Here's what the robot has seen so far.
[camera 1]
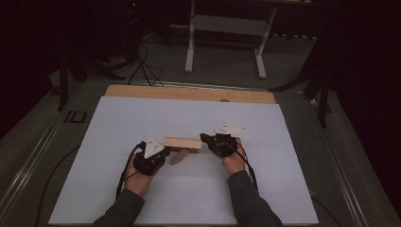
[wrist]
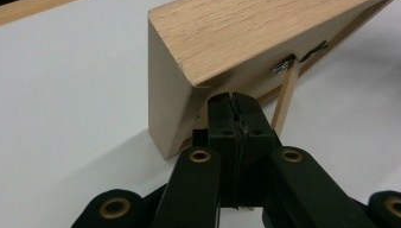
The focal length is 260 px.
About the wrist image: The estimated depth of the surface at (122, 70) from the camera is two hundred thirty-seven millimetres.
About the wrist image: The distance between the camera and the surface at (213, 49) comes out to eighty-one millimetres.
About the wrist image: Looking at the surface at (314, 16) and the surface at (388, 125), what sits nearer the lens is the surface at (314, 16).
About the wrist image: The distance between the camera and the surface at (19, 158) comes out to one hundred eighty-five millimetres.
